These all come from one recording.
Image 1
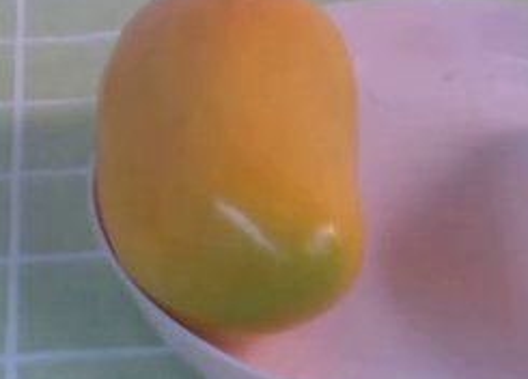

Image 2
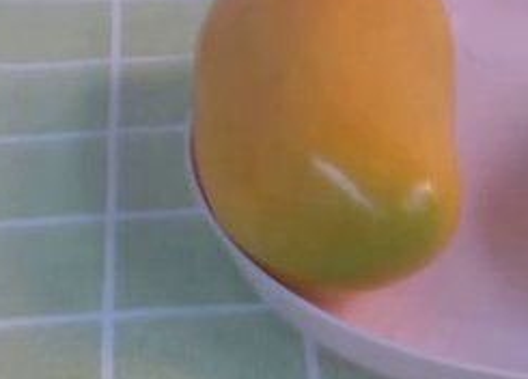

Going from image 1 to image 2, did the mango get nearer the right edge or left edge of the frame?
right edge
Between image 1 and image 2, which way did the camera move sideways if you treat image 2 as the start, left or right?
right
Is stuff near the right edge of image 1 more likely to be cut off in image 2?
yes
